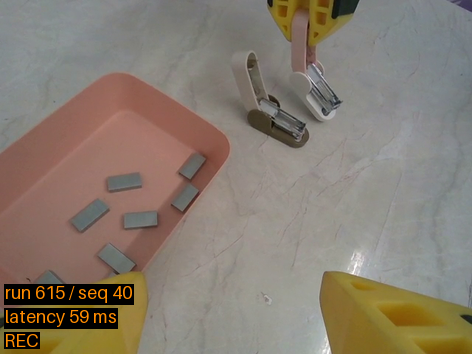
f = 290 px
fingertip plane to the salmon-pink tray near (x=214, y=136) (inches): 7
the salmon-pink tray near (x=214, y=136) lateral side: left
